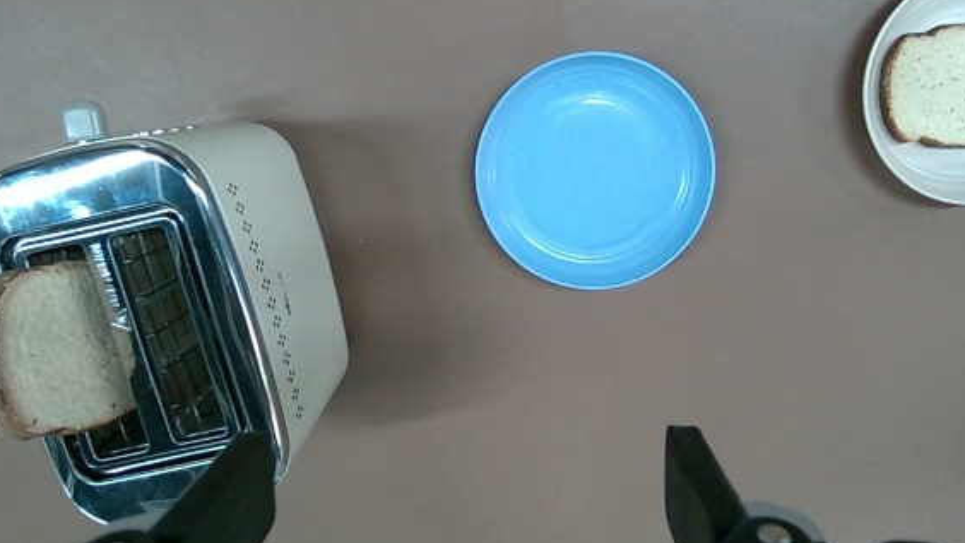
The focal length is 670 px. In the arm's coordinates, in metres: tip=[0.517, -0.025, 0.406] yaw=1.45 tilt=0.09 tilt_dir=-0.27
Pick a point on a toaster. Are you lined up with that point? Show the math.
Toaster: pixel (192, 225)
Where the gripper would land: (509, 179)
Offset right in the image ~ -0.187 m
Offset up in the image ~ 0.004 m
Image right, in the arm's axes = (cos(yaw), sin(yaw)) = (cos(1.45), sin(1.45)) = (0.121, 0.993)
Image up, in the arm's axes = (-sin(yaw), cos(yaw)) = (-0.993, 0.121)
Move = offset right * image right + offset up * image up = -0.187 * (0.121, 0.993) + 0.004 * (-0.993, 0.121) = (-0.027, -0.185) m
New position = tip + move = (0.517, -0.025) + (-0.027, -0.185) = (0.490, -0.210) m
Distance to move = sqrt((-0.027)**2 + (-0.185)**2) = 0.187 m
Lined up (within 0.02 m)? 0.187 >= 0.02, so no
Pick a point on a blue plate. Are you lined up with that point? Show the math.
Blue plate: pixel (596, 158)
Where the gripper would land: (509, 179)
Offset right in the image ~ 0.074 m
Offset up in the image ~ 0.017 m
Image right, in the arm's axes = (cos(yaw), sin(yaw)) = (cos(1.45), sin(1.45)) = (0.121, 0.993)
Image up, in the arm's axes = (-sin(yaw), cos(yaw)) = (-0.993, 0.121)
Move = offset right * image right + offset up * image up = 0.074 * (0.121, 0.993) + 0.017 * (-0.993, 0.121) = (-0.008, 0.076) m
New position = tip + move = (0.517, -0.025) + (-0.008, 0.076) = (0.509, 0.051) m
Distance to move = sqrt((-0.008)**2 + 0.076**2) = 0.076 m
Lined up (within 0.02 m)? 0.076 >= 0.02, so no
